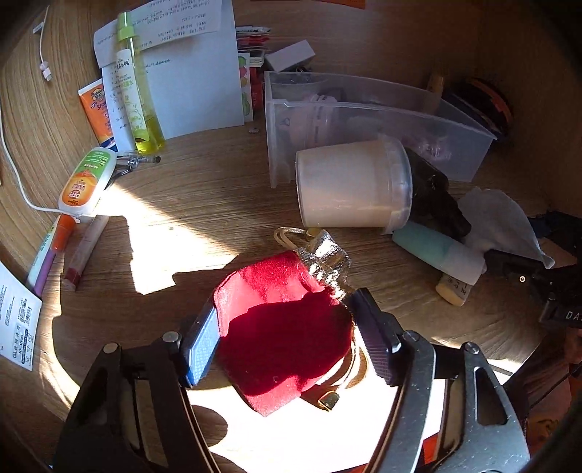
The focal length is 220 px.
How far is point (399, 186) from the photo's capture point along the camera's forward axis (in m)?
0.110

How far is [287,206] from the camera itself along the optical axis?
177 millimetres

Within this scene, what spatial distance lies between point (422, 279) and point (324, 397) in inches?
3.87

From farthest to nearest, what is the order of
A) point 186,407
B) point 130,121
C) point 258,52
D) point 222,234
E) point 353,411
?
1. point 258,52
2. point 130,121
3. point 222,234
4. point 353,411
5. point 186,407

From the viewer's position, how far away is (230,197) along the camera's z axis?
18.5 centimetres

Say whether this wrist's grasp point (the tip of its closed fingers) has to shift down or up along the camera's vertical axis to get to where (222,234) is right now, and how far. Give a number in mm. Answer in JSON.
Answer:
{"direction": "up", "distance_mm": 35}

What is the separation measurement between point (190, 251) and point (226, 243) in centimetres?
2.7

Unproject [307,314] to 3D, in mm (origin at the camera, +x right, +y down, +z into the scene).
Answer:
(8, 37, 101)

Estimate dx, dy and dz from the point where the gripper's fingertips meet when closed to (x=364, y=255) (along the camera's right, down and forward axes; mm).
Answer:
(50, -21, 15)

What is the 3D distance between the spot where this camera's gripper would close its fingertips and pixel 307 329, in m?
0.036

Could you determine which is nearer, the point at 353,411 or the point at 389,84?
the point at 353,411

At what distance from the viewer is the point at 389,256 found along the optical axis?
14.5 cm

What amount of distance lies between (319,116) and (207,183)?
0.390 feet

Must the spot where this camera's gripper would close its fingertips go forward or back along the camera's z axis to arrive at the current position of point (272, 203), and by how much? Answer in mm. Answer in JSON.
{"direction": "forward", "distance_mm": 48}

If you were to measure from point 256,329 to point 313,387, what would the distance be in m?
0.042

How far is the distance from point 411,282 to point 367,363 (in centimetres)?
6.2

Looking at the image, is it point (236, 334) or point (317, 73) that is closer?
point (236, 334)

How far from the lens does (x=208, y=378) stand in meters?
0.094

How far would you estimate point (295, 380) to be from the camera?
8.3cm

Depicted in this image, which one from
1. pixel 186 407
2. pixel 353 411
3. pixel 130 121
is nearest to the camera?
pixel 186 407

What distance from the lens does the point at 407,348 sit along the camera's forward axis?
6.6 cm

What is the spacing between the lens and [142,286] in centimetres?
12.8

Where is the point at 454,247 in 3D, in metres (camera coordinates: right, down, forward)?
(0.107, 0.008, 0.119)

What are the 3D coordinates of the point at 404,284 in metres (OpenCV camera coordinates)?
(0.074, 0.032, 0.130)

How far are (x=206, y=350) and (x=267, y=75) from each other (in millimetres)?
267

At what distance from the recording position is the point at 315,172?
0.405 ft

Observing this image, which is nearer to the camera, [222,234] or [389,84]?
[222,234]
